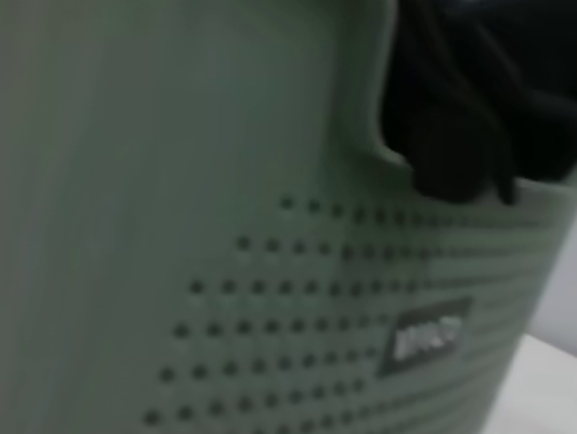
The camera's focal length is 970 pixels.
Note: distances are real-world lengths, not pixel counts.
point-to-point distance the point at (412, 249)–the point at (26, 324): 5 in
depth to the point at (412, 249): 11 in
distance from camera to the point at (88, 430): 8 in
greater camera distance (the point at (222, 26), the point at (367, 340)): the point at (367, 340)
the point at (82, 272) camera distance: 8 in
